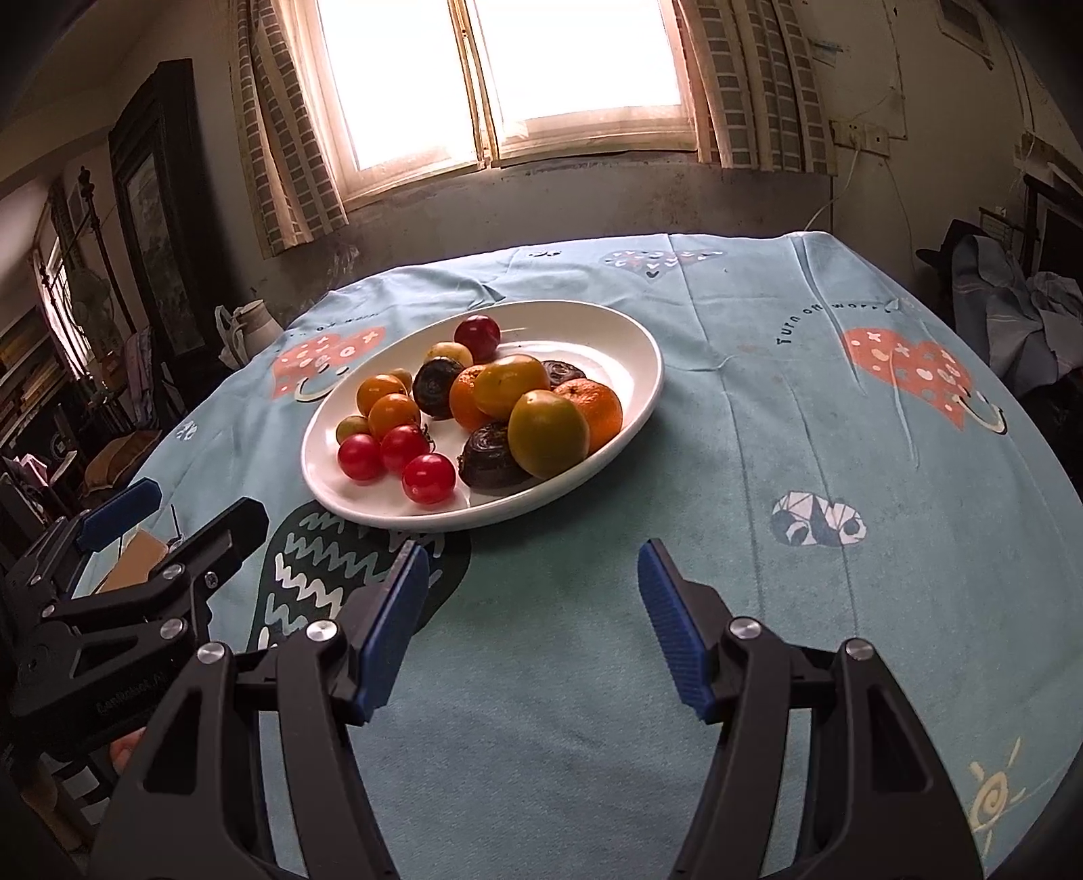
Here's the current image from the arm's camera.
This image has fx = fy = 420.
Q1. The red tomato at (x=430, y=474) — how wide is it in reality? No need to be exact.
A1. About 3 centimeters, judging by the image.

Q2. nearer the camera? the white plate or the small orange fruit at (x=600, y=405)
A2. The closer one is the small orange fruit.

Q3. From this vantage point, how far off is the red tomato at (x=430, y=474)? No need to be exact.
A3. Roughly 22 centimeters from the viewpoint.

